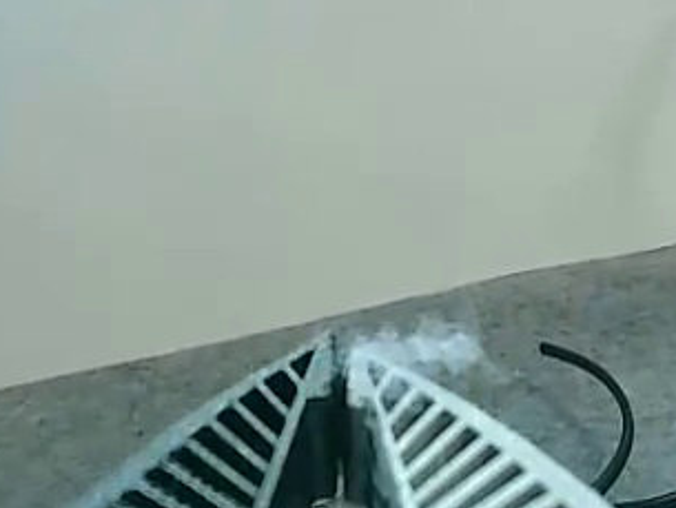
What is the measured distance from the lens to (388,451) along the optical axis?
0.365 ft

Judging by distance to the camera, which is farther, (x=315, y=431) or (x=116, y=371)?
(x=116, y=371)

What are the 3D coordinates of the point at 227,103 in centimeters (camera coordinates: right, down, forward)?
(-4.9, -6.7, 44.7)

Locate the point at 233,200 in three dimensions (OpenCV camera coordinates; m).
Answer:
(-0.048, -0.025, 0.465)

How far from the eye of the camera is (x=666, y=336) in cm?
43.3

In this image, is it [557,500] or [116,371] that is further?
[116,371]

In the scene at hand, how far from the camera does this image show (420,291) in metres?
0.504

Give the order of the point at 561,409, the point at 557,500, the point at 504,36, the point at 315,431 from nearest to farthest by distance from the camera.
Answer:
the point at 557,500 → the point at 315,431 → the point at 561,409 → the point at 504,36

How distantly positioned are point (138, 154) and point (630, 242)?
0.832 feet

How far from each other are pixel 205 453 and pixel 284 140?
1.166 feet

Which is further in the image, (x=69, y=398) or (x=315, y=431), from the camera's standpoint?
(x=69, y=398)

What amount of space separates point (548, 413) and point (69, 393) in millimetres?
212

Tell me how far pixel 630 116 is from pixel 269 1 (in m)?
0.189

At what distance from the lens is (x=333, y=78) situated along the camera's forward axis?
17.79 inches

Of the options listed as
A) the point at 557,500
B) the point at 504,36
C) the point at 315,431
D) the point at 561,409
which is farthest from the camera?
the point at 504,36

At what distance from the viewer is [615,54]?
474 mm

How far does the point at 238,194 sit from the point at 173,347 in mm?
81

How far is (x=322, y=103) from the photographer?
45.5cm

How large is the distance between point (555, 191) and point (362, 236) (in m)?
0.101

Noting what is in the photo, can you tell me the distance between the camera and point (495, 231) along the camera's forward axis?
0.500 m

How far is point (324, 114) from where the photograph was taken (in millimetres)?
458

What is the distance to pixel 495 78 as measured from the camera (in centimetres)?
46.8

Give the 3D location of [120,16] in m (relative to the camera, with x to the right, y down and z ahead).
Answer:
(-0.091, -0.100, 0.423)
